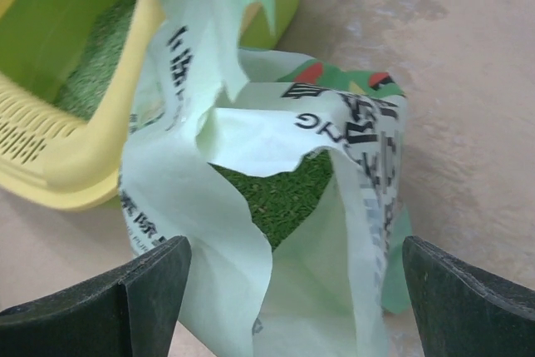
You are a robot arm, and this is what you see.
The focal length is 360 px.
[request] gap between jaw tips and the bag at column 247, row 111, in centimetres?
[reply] It's 5.9 cm.
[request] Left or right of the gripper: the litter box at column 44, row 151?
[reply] Left, as far as I can tell.
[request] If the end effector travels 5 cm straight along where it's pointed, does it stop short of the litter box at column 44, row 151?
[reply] yes
